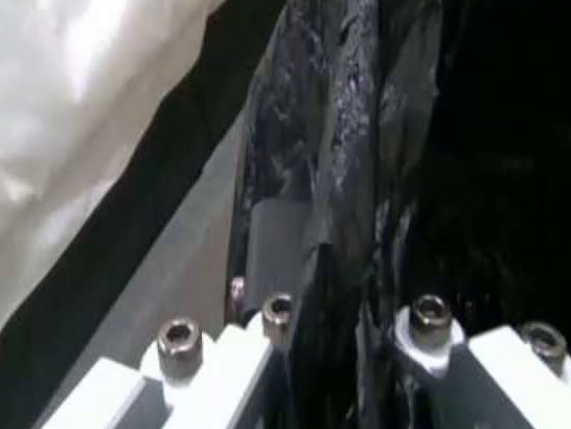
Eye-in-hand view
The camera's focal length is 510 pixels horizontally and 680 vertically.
From where the camera sits, does the point at (273, 135) lie nearer than the point at (45, 240)?
yes

For this image, determine the depth of the point at (41, 364). [centimeters]
The depth at the point at (41, 364) is 37 centimeters.

How far is the point at (72, 171) from me, looking through this camera (centimeters)?
The point at (72, 171) lies at roughly 34 centimeters from the camera.

If I drew a straight line from the point at (128, 277) to the point at (41, 364), how long would it be (centimeters)?
The segment joining the point at (128, 277) and the point at (41, 364) has a length of 10 centimeters.

Estimate the distance from the camera to the point at (10, 206). [centimeters]
The distance from the camera to the point at (10, 206) is 29 centimeters.

Give an estimate of the distance between the point at (72, 171) and the point at (45, 240). [centimeters]
The point at (72, 171) and the point at (45, 240) are 4 centimeters apart.

What's the range from the camera to the point at (128, 277) (centimeters)?
The camera is separated from the point at (128, 277) by 45 centimeters.

